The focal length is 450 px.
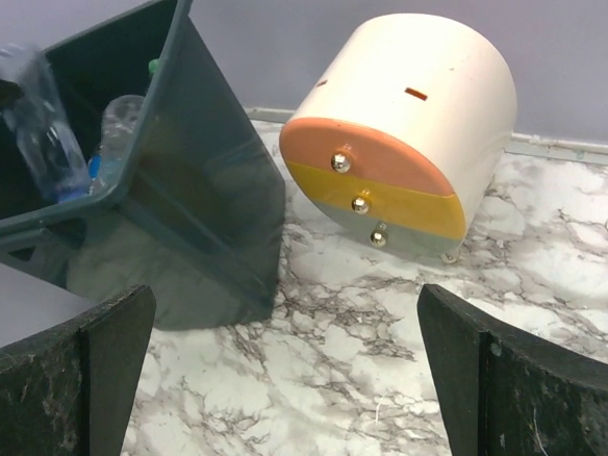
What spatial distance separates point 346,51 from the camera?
20.28 inches

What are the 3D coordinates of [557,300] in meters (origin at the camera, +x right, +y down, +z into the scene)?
(0.291, 0.083, 0.513)

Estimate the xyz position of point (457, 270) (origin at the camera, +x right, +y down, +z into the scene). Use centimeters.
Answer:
(19.8, 5.5, 58.2)

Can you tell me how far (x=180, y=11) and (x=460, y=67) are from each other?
0.308m

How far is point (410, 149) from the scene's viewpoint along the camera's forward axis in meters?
0.414

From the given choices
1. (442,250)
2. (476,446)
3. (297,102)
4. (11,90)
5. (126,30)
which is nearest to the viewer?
(476,446)

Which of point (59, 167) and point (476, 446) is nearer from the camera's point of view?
point (476, 446)

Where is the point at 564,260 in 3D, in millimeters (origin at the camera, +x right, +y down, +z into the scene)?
(311, 39, 534)

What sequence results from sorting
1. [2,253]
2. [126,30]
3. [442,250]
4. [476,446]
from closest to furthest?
[476,446]
[2,253]
[442,250]
[126,30]

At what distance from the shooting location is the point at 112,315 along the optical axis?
0.380ft

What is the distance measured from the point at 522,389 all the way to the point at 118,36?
64.2 cm

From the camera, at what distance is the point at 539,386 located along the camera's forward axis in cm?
7.5

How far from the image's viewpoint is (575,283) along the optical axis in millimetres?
514

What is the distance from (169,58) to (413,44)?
0.821 feet

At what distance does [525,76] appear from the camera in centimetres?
56.9

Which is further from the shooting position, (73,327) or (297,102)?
(297,102)

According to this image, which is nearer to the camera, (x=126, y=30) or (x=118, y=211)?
(x=118, y=211)

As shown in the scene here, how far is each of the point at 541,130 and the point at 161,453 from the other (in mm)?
692

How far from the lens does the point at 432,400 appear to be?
0.510 meters

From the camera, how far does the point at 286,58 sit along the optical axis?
765mm

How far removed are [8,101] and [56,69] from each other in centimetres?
28.3

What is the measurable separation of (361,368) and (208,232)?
10.00 inches

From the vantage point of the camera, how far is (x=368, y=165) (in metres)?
0.463
